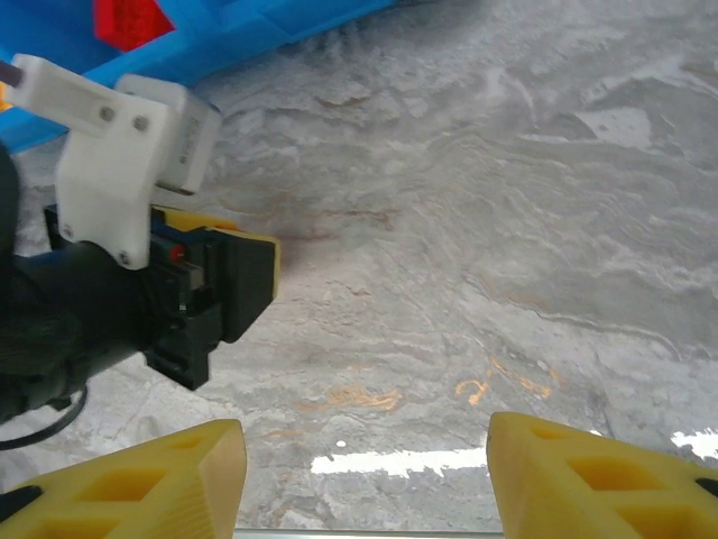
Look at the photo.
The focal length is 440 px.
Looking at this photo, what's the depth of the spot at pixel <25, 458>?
423 mm

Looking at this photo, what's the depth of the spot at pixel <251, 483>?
312 mm

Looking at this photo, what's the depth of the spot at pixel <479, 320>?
248 mm

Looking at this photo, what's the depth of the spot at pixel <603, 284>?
223 mm

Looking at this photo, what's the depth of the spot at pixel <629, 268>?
218 mm

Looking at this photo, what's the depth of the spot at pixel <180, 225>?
239 mm

